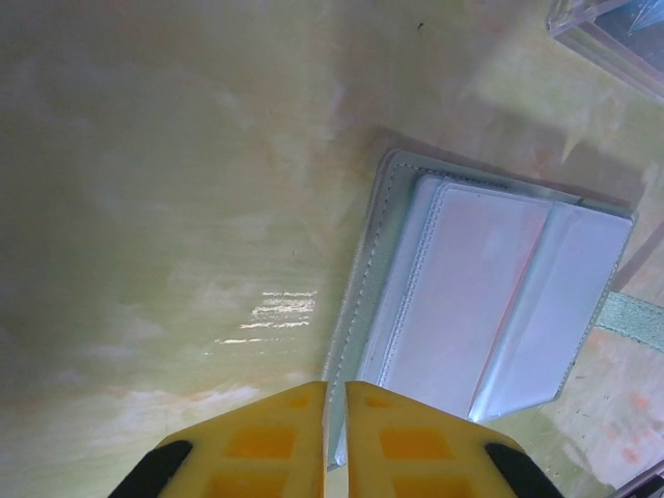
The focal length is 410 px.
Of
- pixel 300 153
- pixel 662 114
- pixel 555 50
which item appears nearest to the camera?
pixel 300 153

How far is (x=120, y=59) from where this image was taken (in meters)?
0.072

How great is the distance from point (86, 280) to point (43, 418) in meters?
0.033

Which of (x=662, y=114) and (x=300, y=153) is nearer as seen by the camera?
(x=300, y=153)

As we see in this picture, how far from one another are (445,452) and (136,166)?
0.246 ft

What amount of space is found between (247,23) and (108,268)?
0.057 metres

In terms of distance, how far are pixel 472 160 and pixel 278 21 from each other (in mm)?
72

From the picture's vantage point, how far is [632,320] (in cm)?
20.5

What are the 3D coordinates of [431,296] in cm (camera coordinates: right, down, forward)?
(3.0, 1.4, 12.3)

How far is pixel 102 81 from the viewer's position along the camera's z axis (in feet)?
0.234

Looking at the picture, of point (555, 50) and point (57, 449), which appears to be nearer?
point (57, 449)

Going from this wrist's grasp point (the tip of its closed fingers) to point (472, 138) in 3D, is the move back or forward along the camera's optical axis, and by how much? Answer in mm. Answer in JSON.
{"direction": "forward", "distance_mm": 28}

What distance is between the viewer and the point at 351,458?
0.061 metres

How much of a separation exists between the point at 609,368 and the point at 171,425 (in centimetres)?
26.8

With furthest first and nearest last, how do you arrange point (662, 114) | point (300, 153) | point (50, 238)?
point (662, 114) > point (300, 153) > point (50, 238)

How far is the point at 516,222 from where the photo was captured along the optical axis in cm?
13.3

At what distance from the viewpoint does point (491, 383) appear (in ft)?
0.539

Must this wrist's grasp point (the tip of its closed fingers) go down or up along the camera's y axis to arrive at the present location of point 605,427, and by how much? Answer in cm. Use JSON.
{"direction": "down", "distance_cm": 10.2}

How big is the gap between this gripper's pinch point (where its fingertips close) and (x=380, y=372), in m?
0.033

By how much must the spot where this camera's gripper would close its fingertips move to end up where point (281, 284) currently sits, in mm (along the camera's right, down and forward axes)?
(-14, -20, 11)

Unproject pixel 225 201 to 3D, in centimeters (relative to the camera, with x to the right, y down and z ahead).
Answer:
(-2.4, -1.0, 9.1)

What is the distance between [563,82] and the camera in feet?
0.444

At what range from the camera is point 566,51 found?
0.429ft

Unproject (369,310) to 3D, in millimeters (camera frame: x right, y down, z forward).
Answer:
(11, 17, 115)

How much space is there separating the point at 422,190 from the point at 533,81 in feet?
0.192

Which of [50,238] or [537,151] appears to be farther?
[537,151]

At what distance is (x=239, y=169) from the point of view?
9.0 cm
